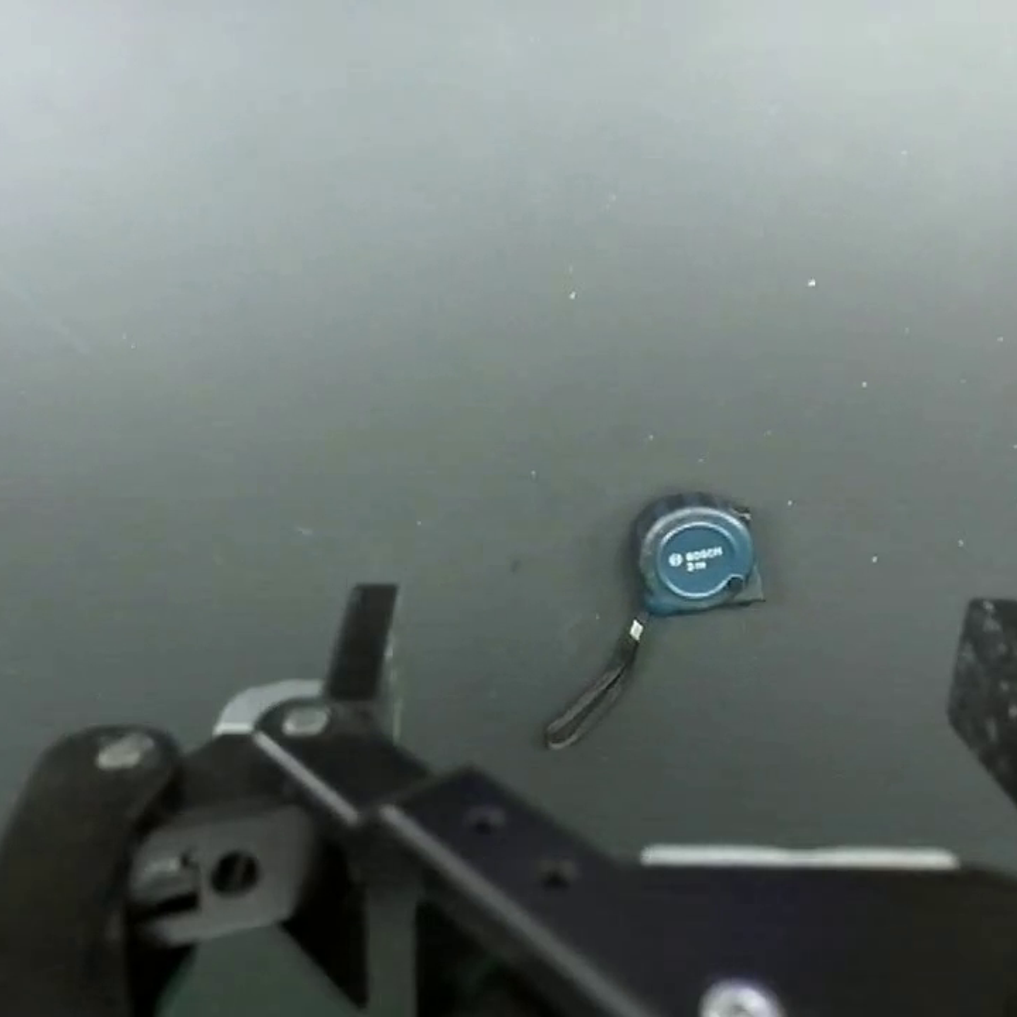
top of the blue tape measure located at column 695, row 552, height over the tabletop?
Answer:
35 mm
